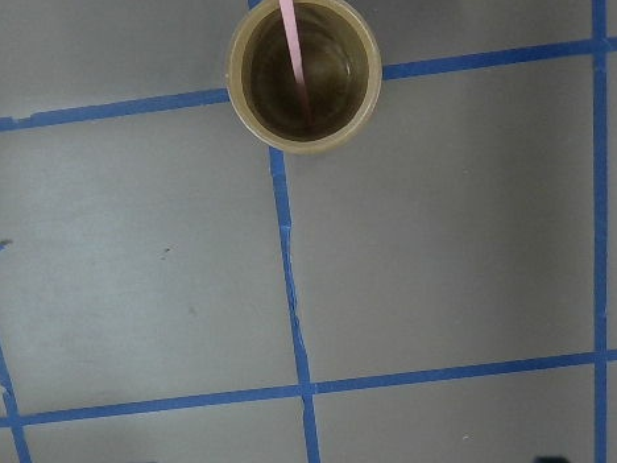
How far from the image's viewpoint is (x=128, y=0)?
43.6 cm

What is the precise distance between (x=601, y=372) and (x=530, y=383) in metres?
0.058

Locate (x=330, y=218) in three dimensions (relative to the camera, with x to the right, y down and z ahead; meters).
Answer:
(0.017, -0.010, 0.470)

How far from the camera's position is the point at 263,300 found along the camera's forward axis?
48.4cm

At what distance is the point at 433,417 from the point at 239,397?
0.530ft

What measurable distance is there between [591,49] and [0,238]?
461 mm

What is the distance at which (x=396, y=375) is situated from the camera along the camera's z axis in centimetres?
49.8

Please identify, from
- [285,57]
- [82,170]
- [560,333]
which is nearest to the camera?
[285,57]

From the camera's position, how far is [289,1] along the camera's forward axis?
1.017 feet

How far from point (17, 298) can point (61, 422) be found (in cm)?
11.2

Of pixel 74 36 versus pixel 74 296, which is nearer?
pixel 74 36

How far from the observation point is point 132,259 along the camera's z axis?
476mm

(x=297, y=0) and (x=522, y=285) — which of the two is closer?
(x=297, y=0)

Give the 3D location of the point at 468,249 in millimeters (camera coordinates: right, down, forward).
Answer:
(124, 14, 476)

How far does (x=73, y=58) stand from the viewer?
17.49 inches

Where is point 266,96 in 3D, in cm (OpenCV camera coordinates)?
(-3.0, -9.6, 43.9)

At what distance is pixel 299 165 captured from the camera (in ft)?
1.515

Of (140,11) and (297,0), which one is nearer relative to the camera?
(297,0)

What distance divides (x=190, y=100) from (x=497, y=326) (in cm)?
29.5

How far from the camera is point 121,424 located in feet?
1.665

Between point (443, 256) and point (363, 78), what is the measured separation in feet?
0.582

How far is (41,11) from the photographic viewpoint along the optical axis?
1.434 feet

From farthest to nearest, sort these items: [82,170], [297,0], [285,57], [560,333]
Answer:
1. [560,333]
2. [82,170]
3. [285,57]
4. [297,0]
